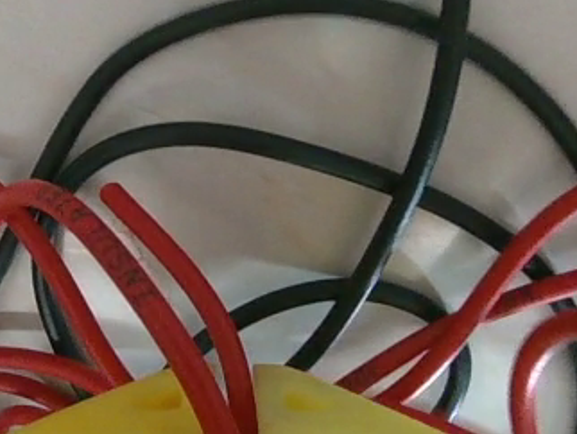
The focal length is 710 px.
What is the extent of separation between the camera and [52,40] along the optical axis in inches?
3.54

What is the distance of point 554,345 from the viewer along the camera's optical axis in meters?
0.104

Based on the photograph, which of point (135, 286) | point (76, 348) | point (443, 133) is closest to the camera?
point (135, 286)

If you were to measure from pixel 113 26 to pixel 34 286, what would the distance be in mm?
44

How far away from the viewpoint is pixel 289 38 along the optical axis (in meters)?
0.089

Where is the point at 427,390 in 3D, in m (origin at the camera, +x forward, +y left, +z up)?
(0.115, -0.021, -0.027)

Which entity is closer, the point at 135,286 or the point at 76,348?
the point at 135,286

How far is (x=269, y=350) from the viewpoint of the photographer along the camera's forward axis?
0.113m

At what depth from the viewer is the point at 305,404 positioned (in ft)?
0.270

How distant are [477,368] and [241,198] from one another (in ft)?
0.152

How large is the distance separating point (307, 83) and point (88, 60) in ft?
0.096

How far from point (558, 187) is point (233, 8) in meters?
0.050

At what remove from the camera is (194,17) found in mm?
86

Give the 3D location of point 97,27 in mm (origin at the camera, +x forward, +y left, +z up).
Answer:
(89, 25, 25)

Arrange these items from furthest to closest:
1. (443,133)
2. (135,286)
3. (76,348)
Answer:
(76,348), (443,133), (135,286)

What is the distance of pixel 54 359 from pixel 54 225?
0.075 feet

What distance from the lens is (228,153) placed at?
9.7 centimetres

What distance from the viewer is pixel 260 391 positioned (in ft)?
0.276

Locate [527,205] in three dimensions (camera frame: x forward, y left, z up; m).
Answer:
(0.100, -0.032, 0.002)

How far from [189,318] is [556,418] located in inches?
2.36

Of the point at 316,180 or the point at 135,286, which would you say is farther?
the point at 316,180

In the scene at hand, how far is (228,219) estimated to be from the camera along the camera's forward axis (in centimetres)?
10.2

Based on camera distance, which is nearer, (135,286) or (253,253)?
(135,286)
